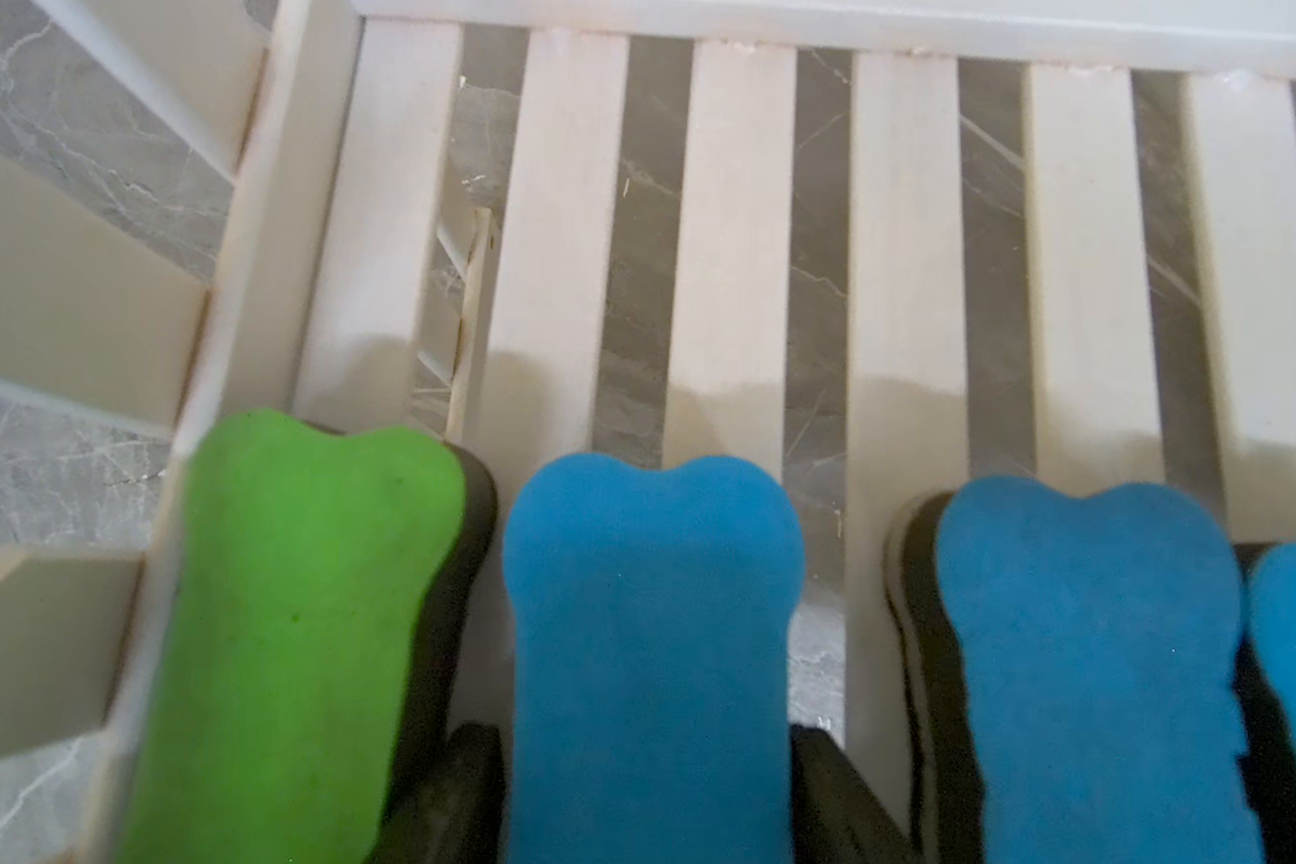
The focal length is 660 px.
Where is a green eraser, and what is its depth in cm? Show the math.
Pixel: (300, 634)
Edge pixels: (153, 693), (396, 751)
Size in the image = √((396 − 153)² + (751 − 693)²) = 250 px
True size ≈ 3.2 cm
Depth = focal length × true size / size in the image = 660 × 3.2 / 250 = 8.4 cm
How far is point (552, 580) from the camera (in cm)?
9.2
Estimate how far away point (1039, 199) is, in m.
0.123
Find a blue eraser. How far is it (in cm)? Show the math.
Pixel: (650, 593)
Edge pixels: (513, 727), (787, 727)
Size in the image = 787 − 513 = 274 px
True size ≈ 3.5 cm
Depth = focal length × true size / size in the image = 660 × 3.5 / 274 = 8.4 cm
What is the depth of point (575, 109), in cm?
13.1
